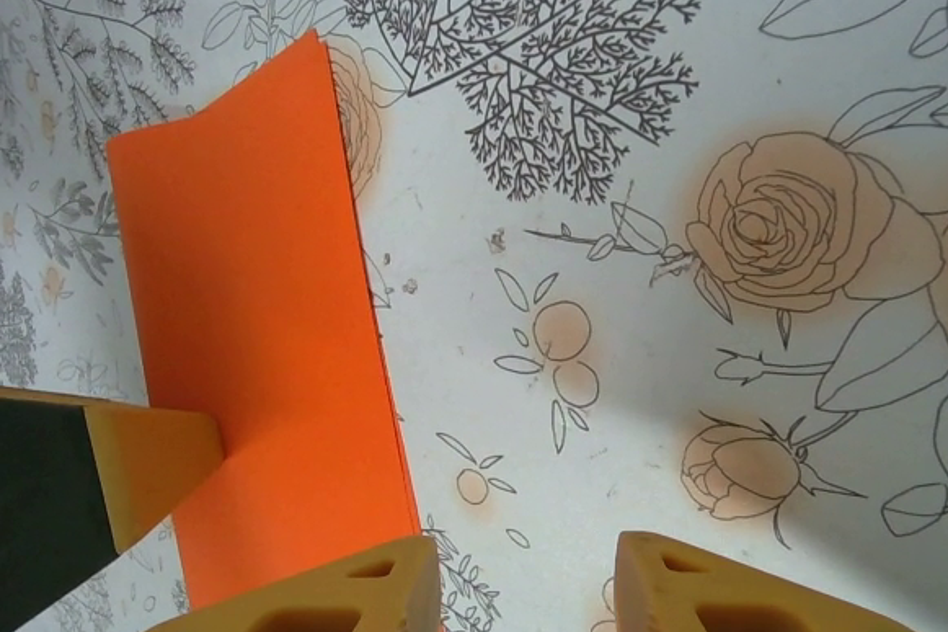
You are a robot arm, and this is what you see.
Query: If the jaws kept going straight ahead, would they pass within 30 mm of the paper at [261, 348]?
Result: nope
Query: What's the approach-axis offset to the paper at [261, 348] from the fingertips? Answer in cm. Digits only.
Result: 8.4
